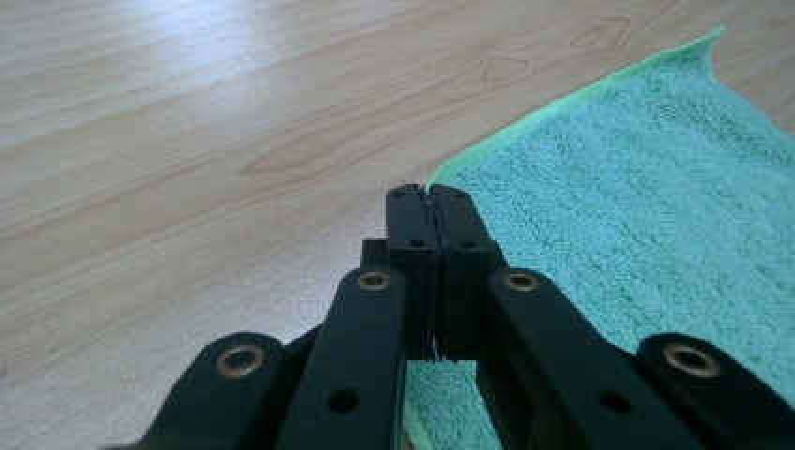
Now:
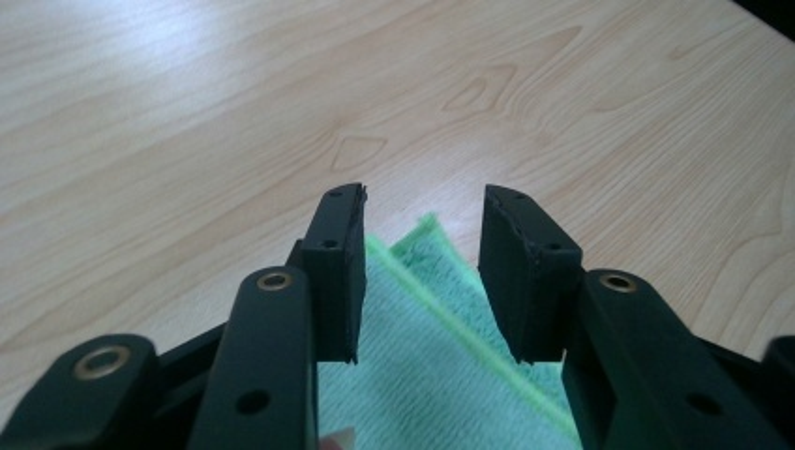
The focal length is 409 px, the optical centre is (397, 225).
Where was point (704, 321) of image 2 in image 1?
out of view
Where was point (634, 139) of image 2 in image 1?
[742, 86]
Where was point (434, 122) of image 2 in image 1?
[565, 53]
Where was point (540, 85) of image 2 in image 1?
[653, 36]
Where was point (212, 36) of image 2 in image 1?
out of view
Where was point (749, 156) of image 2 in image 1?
out of view
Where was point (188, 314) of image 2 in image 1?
[384, 166]
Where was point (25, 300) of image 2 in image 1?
[255, 140]
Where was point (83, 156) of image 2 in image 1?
[284, 44]
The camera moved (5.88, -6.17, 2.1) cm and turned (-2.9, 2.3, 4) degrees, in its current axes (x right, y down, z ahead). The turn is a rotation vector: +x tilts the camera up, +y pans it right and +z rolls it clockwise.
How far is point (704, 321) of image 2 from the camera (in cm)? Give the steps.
Match in image 1: out of view, so can't triangulate
Depth by eye ≈ 17.7 cm
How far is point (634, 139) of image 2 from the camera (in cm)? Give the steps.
Match in image 1: (742, 86)
Lens distortion: small
Without the rotation = (742, 86) rotated by (2.9, -2.3, -4) degrees = (710, 44)
Shift in y = 44 − 139 = -95 px
Pixels from centre = 44 − 225 = -181 px
Depth = (focal length × move down − pixels from centre × move ahead) ÷ shift = (409 × (-6.17) − (-181) × 2.1) ÷ (-95) = (-2523.53 − (-380.1)) ÷ (-95) = -2143.43 ÷ (-95) = 22.6 cm
